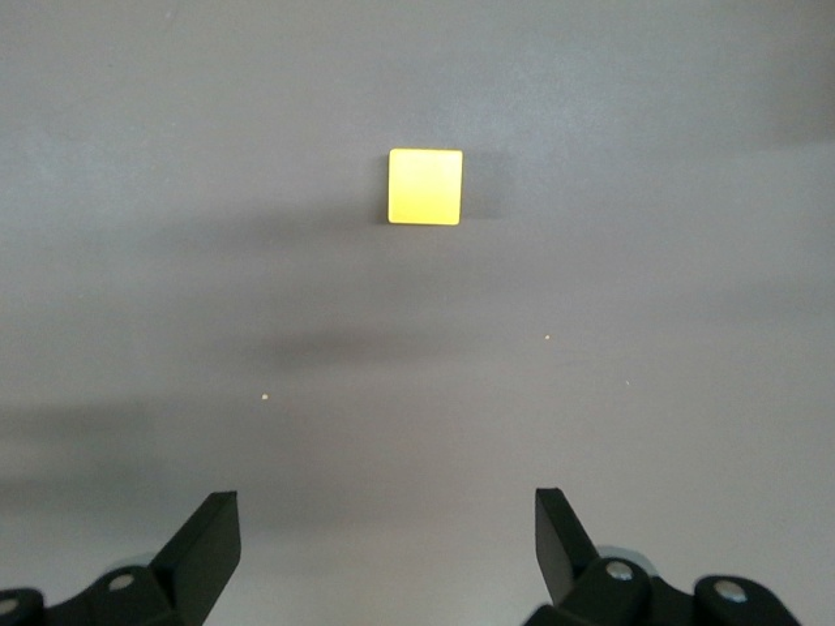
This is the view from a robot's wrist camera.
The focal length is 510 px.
fingertip aim correction toward the yellow block - right: 1in; up: 5in
forward distance from the fingertips along the tool axis to the yellow block - 8in
